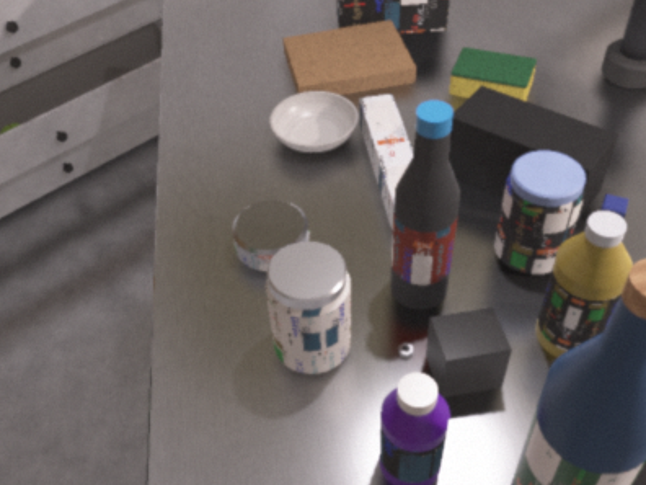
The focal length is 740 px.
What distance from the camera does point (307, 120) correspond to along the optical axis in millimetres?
995

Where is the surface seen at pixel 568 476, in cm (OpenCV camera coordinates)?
(16.4, 15.7, 51.1)

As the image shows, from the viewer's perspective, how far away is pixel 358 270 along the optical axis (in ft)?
2.684

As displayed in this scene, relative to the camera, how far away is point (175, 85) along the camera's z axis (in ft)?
3.512

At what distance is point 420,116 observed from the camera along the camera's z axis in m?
0.626

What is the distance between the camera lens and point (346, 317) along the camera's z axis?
0.692m

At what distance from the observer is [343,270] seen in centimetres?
66.6

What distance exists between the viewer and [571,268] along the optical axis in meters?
0.658

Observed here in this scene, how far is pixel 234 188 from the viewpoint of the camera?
0.915 meters

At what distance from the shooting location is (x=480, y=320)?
2.265 ft

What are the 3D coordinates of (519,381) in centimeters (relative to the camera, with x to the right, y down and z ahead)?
(18.5, 13.1, 71.7)

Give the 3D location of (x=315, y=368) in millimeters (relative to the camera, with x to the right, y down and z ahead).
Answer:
(-7, 121, 716)
